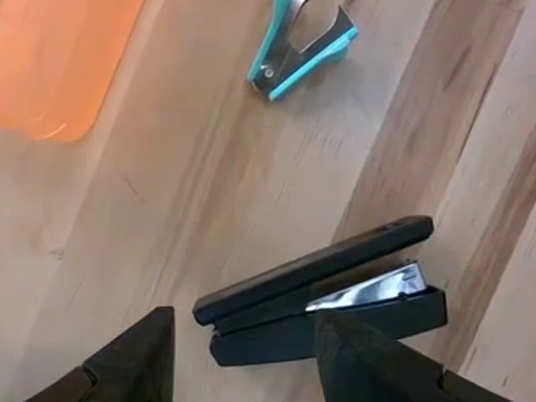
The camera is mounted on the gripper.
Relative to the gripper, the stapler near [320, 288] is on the right.
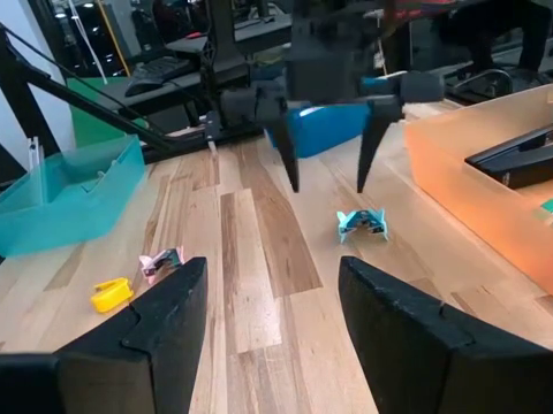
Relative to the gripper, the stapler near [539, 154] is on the right.
